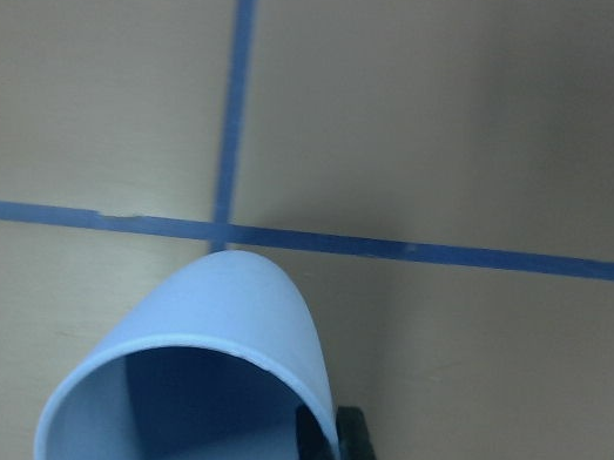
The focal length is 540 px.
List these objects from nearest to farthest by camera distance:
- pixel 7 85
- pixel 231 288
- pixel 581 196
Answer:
pixel 231 288, pixel 7 85, pixel 581 196

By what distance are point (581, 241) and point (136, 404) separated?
242 mm

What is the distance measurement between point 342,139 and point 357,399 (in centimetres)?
14.5

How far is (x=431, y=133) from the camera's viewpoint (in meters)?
0.287

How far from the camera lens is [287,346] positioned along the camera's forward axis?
0.149 meters

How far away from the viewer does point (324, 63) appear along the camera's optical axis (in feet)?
0.919

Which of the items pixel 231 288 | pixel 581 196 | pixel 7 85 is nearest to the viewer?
pixel 231 288

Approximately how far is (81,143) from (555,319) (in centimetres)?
27.3

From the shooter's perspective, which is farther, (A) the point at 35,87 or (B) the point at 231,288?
(A) the point at 35,87

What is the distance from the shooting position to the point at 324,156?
0.286 metres

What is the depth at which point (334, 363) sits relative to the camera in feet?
0.988

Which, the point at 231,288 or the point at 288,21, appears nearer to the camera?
the point at 231,288

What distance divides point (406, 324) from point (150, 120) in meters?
0.175

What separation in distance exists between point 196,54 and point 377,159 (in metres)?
0.107

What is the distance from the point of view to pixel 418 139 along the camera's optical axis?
0.942 feet

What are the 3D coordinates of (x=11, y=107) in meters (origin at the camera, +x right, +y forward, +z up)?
(-0.153, 0.276, 0.063)

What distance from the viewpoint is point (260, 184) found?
11.29 inches

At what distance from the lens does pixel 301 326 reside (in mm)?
184

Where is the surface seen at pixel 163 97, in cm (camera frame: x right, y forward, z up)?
(-7.4, 27.9, 6.8)

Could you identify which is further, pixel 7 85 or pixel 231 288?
pixel 7 85

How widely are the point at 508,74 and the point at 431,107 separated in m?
0.043

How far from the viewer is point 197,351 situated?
0.241m

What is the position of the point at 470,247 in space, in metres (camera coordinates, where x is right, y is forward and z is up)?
(0.088, 0.296, -0.009)
